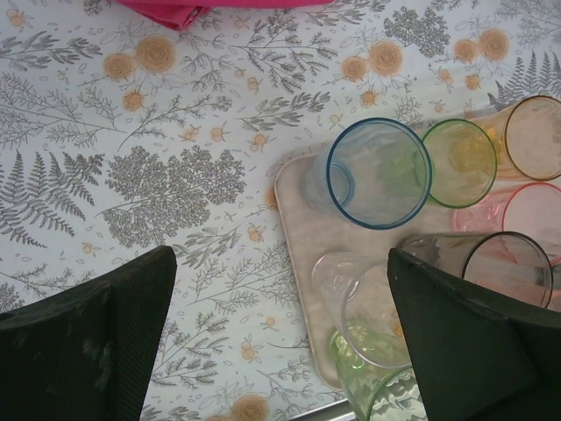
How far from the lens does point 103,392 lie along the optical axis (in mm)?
90

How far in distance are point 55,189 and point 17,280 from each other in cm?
9.9

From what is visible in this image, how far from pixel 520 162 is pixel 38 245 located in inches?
19.13

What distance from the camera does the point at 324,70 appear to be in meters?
0.393

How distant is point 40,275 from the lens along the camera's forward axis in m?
0.349

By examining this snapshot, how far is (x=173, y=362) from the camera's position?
37.0 centimetres

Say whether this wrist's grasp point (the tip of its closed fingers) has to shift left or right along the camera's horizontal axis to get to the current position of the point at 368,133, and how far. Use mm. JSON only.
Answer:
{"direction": "right", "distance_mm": 71}

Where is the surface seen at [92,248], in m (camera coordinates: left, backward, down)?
(0.193, -0.357, 0.039)

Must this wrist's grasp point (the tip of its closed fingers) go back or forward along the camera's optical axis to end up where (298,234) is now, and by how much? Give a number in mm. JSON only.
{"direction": "forward", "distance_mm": 237}

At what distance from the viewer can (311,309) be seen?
15.30 inches

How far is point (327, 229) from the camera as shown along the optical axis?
0.391m

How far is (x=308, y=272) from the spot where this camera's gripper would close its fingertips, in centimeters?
24.6

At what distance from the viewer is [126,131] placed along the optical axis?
36.1 cm

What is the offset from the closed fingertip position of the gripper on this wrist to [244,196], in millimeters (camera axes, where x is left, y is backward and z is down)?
(37, -231, -35)

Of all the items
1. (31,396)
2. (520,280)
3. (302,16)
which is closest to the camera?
(31,396)

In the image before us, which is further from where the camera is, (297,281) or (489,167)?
(297,281)

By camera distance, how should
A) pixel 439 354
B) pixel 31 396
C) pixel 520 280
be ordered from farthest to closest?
pixel 520 280 > pixel 439 354 > pixel 31 396

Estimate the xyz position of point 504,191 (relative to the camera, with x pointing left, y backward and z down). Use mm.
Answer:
(-229, -342, -20)

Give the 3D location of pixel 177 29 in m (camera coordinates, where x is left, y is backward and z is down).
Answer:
(0.104, -0.356, -0.190)

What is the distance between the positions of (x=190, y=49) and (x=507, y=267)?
1.227 feet

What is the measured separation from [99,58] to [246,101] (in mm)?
159

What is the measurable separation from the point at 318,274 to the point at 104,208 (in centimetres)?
23.7

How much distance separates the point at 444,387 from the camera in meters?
0.097

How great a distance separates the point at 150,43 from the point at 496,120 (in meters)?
0.365

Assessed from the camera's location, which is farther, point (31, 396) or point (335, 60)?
point (335, 60)

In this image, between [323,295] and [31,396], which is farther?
[323,295]

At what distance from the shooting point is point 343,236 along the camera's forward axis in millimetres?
394
